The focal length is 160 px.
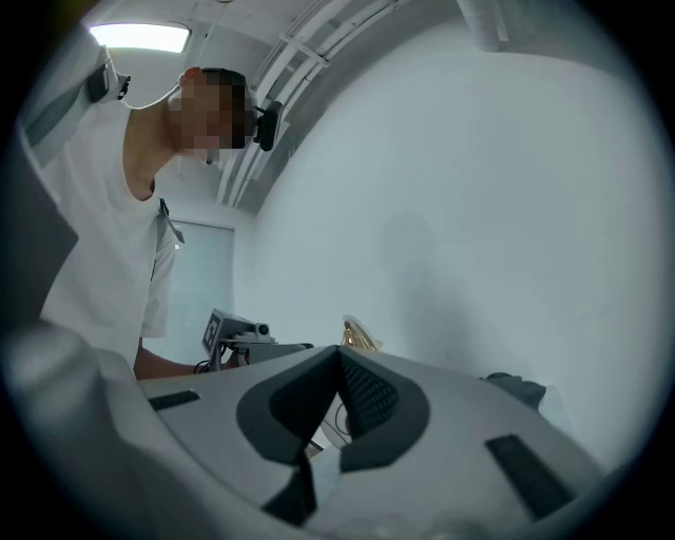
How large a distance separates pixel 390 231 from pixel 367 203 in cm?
19.2

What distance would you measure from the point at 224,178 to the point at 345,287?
202.6 centimetres

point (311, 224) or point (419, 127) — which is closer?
point (419, 127)

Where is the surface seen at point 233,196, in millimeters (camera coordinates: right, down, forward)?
(-1435, -955, 1870)

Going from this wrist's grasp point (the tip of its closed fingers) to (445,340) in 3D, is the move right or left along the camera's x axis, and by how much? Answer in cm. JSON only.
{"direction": "right", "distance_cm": 34.4}

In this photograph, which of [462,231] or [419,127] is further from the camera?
[419,127]

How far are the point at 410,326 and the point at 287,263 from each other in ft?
3.219

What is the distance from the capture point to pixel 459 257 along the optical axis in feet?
1.365

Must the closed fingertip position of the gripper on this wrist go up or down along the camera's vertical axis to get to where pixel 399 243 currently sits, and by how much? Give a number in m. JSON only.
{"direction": "up", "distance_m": 0.138}

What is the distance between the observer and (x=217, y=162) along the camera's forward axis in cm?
144.5

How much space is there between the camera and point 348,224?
2.513ft

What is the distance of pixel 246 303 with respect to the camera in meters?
1.749

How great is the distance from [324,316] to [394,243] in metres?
0.528

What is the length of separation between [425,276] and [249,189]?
2.716 metres

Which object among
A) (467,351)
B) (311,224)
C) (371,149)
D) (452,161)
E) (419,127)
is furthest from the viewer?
(311,224)

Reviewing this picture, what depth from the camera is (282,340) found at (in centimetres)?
118.7

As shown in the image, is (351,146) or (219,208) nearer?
(351,146)

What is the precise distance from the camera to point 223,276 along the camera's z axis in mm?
1704

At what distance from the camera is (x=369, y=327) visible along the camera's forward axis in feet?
2.044

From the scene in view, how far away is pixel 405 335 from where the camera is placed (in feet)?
1.676

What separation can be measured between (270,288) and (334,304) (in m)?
0.881

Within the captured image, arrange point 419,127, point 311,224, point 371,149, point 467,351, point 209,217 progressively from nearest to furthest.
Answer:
point 467,351 → point 419,127 → point 371,149 → point 311,224 → point 209,217

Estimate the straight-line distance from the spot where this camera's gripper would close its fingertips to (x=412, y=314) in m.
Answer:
0.492

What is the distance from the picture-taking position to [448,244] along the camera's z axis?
442 mm

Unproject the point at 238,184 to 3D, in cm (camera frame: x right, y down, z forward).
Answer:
(-124.8, -103.5, 169.7)

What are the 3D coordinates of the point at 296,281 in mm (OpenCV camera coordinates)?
(-280, 105, 1073)

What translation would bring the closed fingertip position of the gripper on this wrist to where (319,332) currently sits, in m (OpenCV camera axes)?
(-0.097, 0.324, 0.745)
